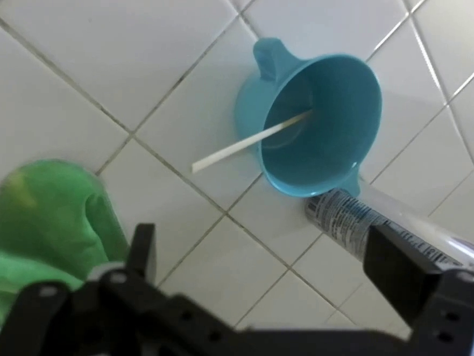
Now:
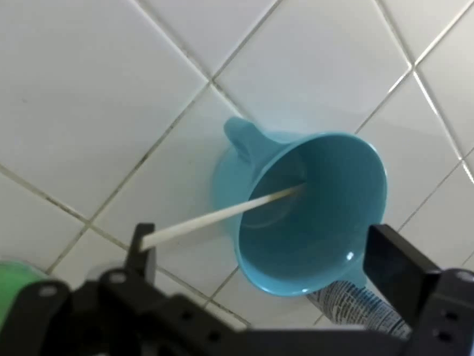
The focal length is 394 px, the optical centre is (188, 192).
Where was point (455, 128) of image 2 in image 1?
[443, 74]
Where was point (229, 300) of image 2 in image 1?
[242, 216]
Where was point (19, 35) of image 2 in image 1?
out of view
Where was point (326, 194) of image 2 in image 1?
[330, 120]
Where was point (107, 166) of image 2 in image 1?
[151, 84]
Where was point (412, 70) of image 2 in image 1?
[409, 18]
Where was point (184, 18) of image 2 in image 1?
out of view
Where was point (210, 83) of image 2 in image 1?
[239, 16]
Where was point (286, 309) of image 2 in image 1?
[289, 229]
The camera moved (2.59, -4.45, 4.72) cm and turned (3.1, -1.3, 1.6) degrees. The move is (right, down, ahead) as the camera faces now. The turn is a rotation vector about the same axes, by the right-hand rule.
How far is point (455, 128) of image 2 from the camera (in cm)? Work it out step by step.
Same point in image 1: (443, 74)
Lens distortion: small
Without the rotation = (443, 74) rotated by (-3.1, 1.3, -1.6) degrees = (449, 88)
Parallax in y = 88 − 128 = -40 px
Pixels from centre = 88 − 192 = -104 px
Depth = (focal length × move down − pixels from centre × move ahead) / parallax = (394 × (-4.45) − (-104) × 4.72) / (-40) = (-1753.3 − (-490.88)) / (-40) = -1262.42 / (-40) = 31.6 cm
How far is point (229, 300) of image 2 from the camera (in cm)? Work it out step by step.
Same point in image 1: (242, 216)
Lens distortion: small
Without the rotation = (242, 216) rotated by (-3.1, 1.3, -1.6) degrees = (252, 236)
Parallax in y = 236 − 300 = -64 px
Pixels from centre = 236 − 192 = 44 px
Depth = (focal length × move down − pixels from centre × move ahead) / parallax = (394 × (-4.45) − 44 × 4.72) / (-64) = (-1753.3 − 207.68) / (-64) = -1960.98 / (-64) = 30.6 cm
